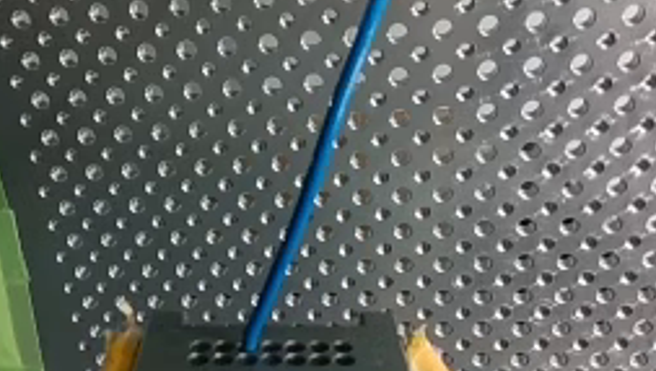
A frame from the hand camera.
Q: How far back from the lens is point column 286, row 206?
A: 40.6 cm.
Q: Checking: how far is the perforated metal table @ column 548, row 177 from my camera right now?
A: 39.1 cm.
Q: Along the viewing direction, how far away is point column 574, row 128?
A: 38.0 cm.
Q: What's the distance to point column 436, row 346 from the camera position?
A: 43.2 cm.
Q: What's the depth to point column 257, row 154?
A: 39.6 cm.
